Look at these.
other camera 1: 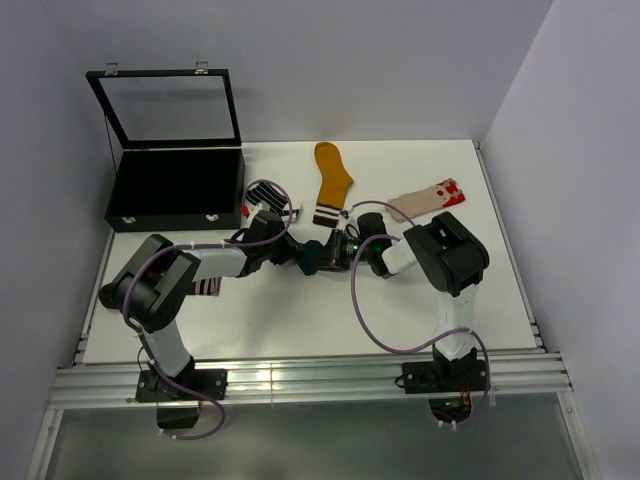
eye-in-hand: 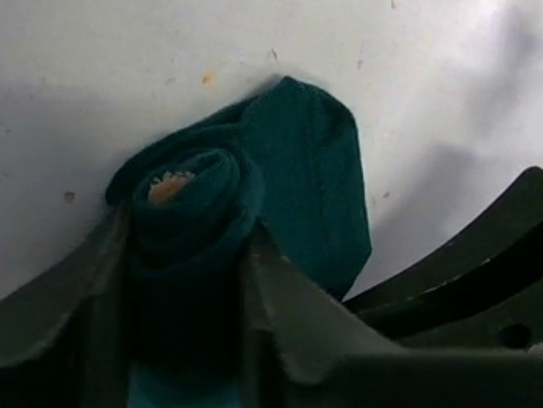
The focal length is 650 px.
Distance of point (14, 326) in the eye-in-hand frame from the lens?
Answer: 8.0 centimeters
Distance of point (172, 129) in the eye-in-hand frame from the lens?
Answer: 15.3 centimeters
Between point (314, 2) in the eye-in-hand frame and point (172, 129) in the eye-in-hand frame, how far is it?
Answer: 5.3 centimeters
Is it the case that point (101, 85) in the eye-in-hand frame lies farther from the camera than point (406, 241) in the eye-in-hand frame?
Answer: No
